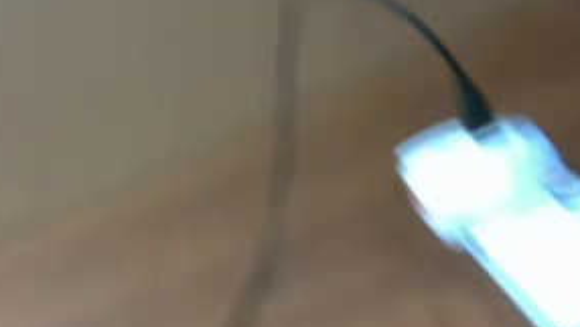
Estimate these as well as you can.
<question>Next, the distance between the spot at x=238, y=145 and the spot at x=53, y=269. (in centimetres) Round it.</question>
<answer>21 cm</answer>
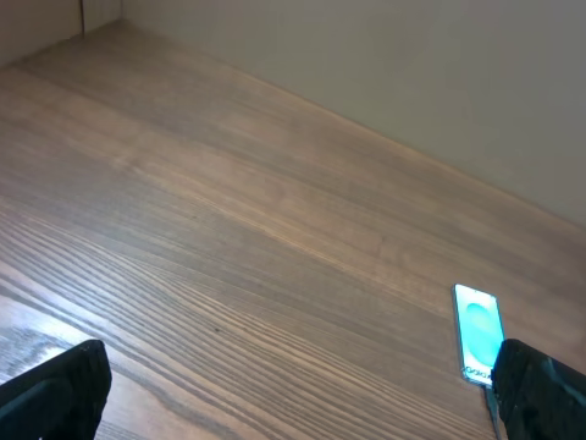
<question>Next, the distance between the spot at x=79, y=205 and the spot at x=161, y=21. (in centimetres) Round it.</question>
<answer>49 cm</answer>
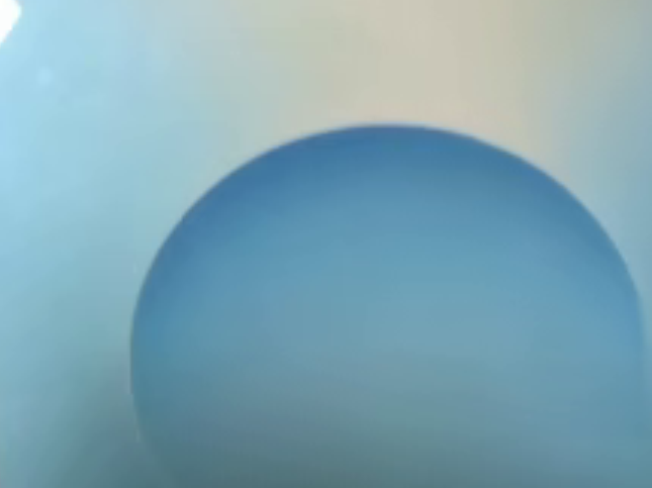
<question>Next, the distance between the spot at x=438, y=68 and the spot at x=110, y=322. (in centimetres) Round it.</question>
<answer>3 cm</answer>
